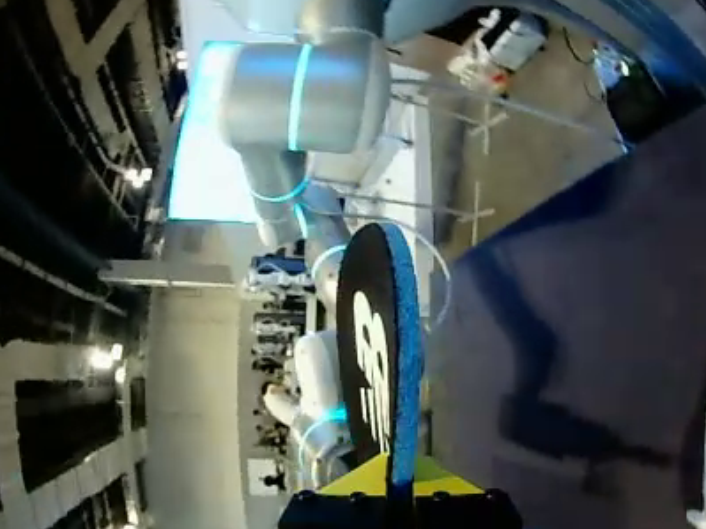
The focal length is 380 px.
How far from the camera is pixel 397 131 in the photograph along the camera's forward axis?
3430mm

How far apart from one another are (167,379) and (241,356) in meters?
1.866

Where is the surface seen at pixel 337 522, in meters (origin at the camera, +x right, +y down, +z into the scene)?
(-0.006, 0.058, 0.071)

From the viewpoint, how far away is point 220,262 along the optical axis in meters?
7.038

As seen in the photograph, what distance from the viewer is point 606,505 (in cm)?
37.4

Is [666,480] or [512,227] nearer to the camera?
[666,480]

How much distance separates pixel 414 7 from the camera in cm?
48.1

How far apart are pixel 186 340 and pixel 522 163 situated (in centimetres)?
749.3

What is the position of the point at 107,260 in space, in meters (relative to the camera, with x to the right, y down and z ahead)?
(-4.975, -0.236, 6.373)

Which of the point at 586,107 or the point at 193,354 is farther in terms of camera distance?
the point at 193,354

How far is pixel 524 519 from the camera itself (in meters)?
0.539

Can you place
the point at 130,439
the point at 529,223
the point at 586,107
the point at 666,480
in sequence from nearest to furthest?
1. the point at 666,480
2. the point at 529,223
3. the point at 586,107
4. the point at 130,439

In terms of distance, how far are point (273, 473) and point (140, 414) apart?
3.268 m

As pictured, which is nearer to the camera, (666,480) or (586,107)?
(666,480)

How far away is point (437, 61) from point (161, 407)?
800.3 cm

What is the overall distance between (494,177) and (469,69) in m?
0.763

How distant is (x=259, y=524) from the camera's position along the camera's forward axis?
6645 mm

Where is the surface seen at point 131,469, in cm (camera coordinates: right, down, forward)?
(-507.9, 421.2, 627.6)

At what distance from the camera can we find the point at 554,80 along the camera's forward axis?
163.0 centimetres

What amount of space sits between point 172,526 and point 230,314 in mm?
5235

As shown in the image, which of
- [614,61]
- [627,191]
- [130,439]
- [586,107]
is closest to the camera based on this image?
[627,191]

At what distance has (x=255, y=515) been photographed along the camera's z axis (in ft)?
21.933

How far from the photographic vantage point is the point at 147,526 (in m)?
6.168
